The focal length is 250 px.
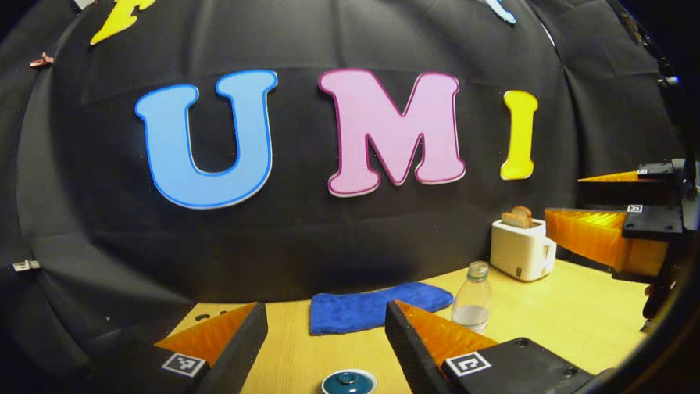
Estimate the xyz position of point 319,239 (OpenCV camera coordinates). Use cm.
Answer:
(-6.7, 11.1, 55.6)

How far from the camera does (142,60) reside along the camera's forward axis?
1.141 ft

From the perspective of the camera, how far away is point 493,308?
0.47 m

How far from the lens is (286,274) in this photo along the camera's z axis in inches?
22.74

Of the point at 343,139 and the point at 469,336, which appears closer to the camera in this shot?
the point at 469,336

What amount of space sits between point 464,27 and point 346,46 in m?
0.39

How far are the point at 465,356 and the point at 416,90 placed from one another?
1.880 ft

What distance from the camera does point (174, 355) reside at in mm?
59

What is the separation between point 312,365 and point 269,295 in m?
0.29

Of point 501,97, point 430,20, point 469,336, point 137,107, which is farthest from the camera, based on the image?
point 501,97

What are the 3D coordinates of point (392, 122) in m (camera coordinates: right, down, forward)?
(0.097, -0.184, 0.517)

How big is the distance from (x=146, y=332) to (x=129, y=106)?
734 millimetres

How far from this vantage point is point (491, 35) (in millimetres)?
522

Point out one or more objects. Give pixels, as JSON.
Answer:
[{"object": "lidded teacup", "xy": [349, 385]}, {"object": "wooden table", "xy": [569, 312]}]

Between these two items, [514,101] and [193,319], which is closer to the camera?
[193,319]

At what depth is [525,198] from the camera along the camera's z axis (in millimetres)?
640

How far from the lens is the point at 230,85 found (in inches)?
16.74

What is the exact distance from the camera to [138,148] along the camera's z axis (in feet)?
1.27
